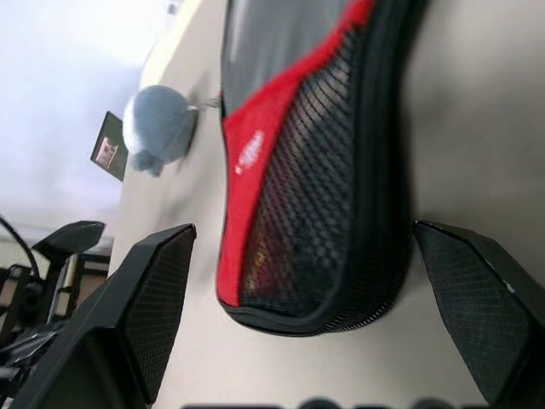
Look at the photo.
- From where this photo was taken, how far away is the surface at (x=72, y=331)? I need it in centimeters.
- 5.7cm
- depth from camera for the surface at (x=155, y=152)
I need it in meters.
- 0.332m
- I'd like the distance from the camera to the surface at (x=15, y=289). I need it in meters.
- 0.248m
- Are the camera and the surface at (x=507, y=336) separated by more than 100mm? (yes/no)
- No
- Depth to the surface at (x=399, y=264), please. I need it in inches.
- 4.1in
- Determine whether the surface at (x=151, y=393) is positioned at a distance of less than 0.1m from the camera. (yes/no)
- Yes
